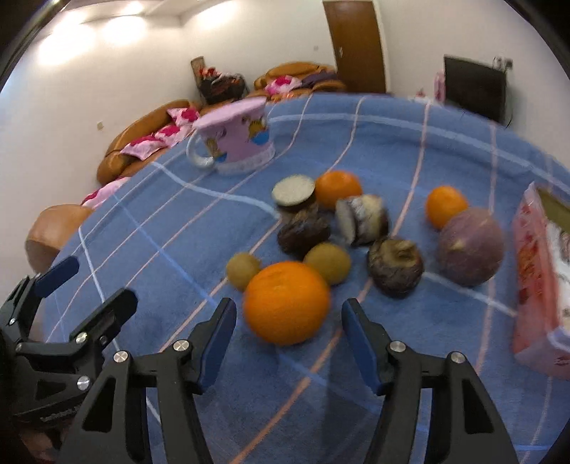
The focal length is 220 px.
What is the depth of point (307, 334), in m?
0.10
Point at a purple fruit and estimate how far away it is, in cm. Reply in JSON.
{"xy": [472, 245], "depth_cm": 9.0}
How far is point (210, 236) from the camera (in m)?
0.19
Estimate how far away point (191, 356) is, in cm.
6.8
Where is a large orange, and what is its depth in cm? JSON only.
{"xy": [288, 298], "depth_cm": 10.1}
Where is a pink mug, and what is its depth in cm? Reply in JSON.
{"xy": [234, 132], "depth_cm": 22.6}
